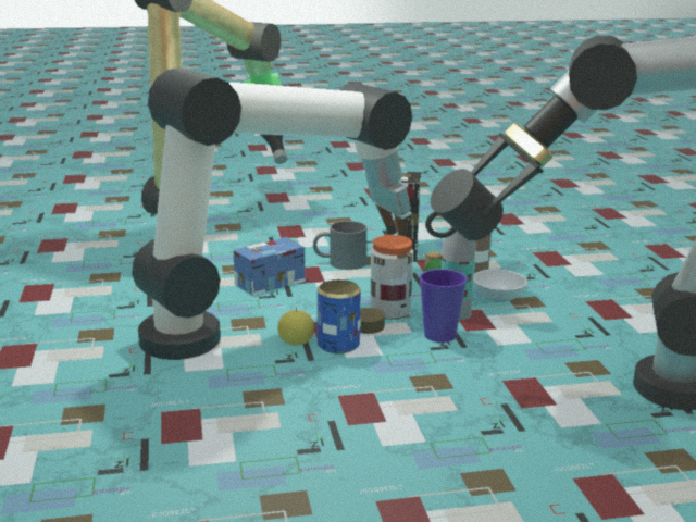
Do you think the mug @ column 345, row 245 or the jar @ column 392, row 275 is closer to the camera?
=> the jar
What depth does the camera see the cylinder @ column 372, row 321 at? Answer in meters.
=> 1.56 m
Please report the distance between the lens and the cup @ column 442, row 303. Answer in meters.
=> 1.50 m
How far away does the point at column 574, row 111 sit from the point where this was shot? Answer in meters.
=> 1.30 m
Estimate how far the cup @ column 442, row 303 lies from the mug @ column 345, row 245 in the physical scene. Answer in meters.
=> 0.38 m
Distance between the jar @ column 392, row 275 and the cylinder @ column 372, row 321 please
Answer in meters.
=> 0.09 m
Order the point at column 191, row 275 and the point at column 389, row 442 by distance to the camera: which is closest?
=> the point at column 389, row 442
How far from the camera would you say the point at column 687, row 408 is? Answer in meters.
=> 1.33 m
